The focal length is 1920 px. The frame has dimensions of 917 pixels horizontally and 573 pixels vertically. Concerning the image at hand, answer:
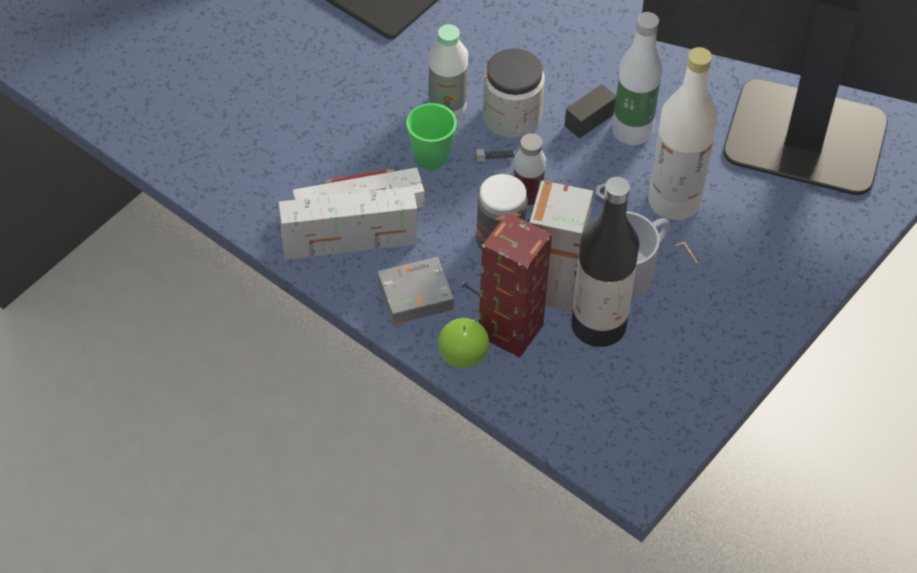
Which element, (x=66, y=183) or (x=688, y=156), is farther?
(x=66, y=183)

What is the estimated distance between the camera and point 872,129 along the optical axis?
9.257ft

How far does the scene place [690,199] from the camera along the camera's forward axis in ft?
8.846

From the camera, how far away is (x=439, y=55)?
8.984 ft

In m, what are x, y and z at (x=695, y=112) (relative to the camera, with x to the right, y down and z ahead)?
(0.316, -0.232, 2.560)

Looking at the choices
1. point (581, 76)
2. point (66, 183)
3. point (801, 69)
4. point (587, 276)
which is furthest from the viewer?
point (66, 183)

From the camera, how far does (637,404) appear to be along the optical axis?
8.359 feet

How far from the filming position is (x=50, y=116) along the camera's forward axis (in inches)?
111.12

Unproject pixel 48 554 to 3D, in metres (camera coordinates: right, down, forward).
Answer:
(-0.689, 0.449, 3.226)

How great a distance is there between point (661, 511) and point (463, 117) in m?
0.704

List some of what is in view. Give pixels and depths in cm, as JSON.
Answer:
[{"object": "jar", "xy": [513, 92], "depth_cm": 273.1}, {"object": "bottle", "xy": [638, 84], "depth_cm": 270.2}]

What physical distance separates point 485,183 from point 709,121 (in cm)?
31.4

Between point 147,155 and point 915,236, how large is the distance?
1.582 metres

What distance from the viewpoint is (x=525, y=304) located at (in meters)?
2.488

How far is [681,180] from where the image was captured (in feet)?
8.718

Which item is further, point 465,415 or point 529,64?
point 529,64

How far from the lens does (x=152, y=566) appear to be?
126.61 inches

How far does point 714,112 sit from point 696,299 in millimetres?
260
